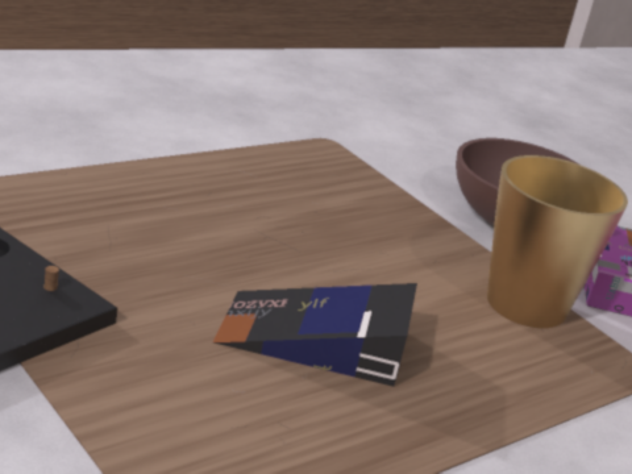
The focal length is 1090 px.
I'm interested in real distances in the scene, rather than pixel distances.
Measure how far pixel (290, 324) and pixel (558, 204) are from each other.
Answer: Roughly 0.161 m
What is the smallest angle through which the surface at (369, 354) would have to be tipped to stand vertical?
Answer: Roughly 0°
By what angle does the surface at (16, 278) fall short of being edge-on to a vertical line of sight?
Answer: Roughly 90°
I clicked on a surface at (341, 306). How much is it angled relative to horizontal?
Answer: Roughly 18°
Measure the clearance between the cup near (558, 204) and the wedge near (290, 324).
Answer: Roughly 0.052 m
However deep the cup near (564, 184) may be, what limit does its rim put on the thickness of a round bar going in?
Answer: Roughly 0.058 m
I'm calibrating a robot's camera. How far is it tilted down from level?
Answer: Roughly 28°
